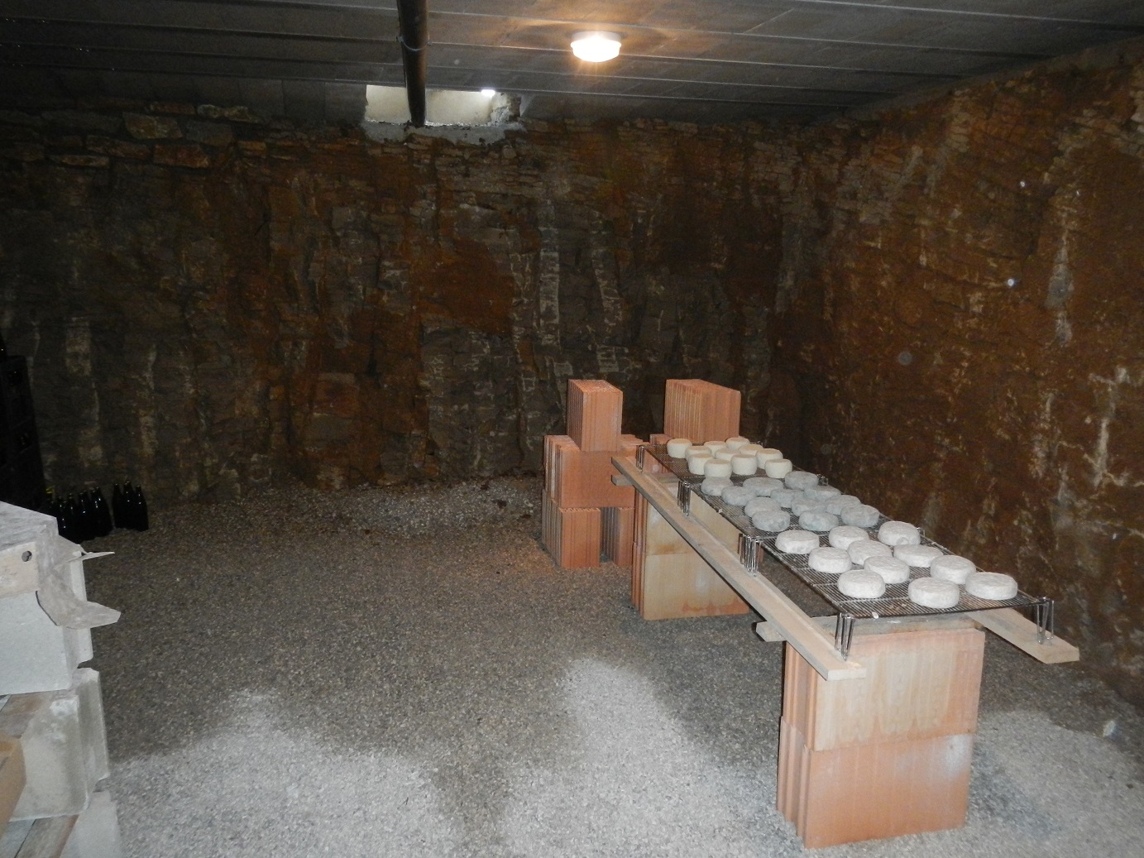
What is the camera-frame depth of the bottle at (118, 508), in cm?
542.5
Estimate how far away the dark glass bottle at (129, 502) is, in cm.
542.6
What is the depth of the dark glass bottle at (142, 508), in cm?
539.5
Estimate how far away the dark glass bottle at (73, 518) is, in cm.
517.0
